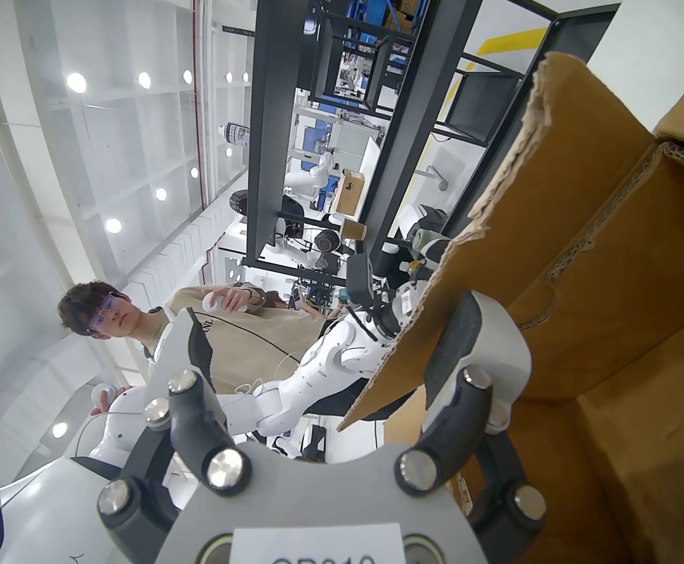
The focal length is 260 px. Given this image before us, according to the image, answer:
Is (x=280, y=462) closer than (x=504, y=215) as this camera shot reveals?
Yes

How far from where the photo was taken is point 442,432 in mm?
66

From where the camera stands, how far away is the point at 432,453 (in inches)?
2.42

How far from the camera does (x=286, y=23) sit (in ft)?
1.522

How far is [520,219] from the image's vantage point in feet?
0.283

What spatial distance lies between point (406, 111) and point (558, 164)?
2.078 feet

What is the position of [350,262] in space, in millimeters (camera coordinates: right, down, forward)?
(22, -19, 360)

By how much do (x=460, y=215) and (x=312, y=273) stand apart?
51.4 centimetres

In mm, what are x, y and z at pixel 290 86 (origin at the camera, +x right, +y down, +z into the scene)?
(-105, -466, 609)

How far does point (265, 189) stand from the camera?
607mm

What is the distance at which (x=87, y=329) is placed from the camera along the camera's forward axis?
2.546 feet

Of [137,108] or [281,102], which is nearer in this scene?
[281,102]

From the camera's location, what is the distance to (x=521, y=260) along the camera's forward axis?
9.7cm

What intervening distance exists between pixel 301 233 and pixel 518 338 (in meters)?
1.312

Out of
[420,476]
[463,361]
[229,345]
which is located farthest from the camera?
[229,345]

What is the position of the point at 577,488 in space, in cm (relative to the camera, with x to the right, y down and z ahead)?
(18.3, 15.7, 17.1)

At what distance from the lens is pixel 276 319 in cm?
88.0

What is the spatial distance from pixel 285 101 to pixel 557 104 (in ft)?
2.198

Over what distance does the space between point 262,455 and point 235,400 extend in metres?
0.587

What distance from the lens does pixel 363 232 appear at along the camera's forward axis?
805 millimetres

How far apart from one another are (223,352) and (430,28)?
0.971 m

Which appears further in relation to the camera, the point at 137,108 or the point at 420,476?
the point at 137,108

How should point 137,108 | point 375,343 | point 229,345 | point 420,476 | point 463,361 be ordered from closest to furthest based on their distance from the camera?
point 420,476 → point 463,361 → point 375,343 → point 229,345 → point 137,108
